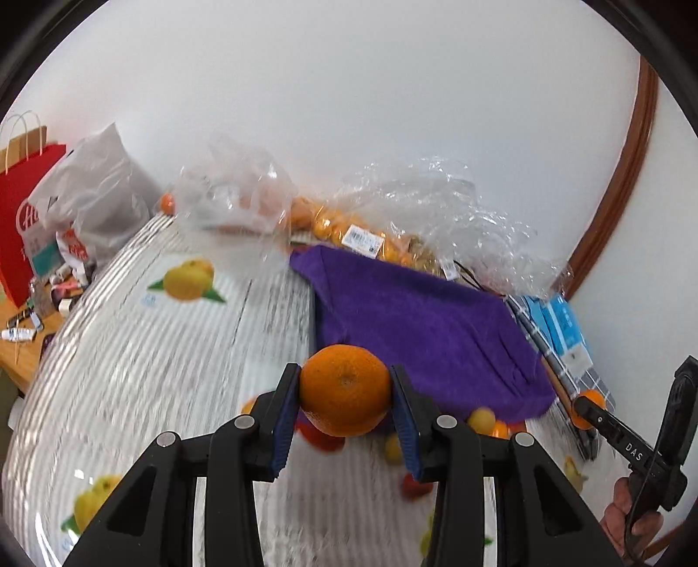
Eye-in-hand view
Pixel (157, 330) is at a depth of 19.5 cm.
The camera sees pixel (452, 409) at a depth of 20.3 cm.
Checking pixel (210, 176) against pixel (301, 176), the one with less depth is pixel (210, 176).
For pixel (154, 125) versus pixel (532, 212), closer to the camera is pixel (154, 125).
